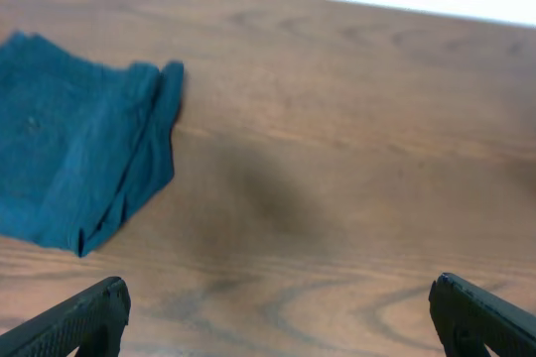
Prompt: In image terms, is the navy garment at <67, 118> left of the end effector?
Response: Yes.

Prompt: if the hand moves 0.17 m straight ahead, does it still fall short of the navy garment at <67, 118>
Response: Yes.

